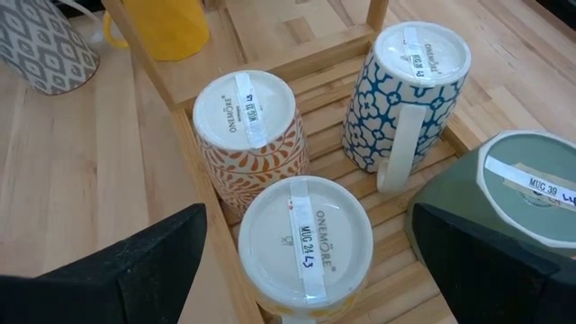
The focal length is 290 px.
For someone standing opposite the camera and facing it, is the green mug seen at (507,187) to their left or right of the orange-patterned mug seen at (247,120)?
Left.
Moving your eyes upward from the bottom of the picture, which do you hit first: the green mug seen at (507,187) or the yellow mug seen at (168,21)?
The green mug.
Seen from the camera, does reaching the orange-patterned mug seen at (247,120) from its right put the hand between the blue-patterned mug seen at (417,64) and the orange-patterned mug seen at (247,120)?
Yes.
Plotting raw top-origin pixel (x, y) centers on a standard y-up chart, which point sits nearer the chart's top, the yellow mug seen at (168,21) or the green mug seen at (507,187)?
The green mug.
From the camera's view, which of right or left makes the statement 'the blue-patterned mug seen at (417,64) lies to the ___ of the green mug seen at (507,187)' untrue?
Right.
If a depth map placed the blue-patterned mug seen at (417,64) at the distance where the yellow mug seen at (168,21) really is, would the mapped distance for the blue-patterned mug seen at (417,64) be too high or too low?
Too high.
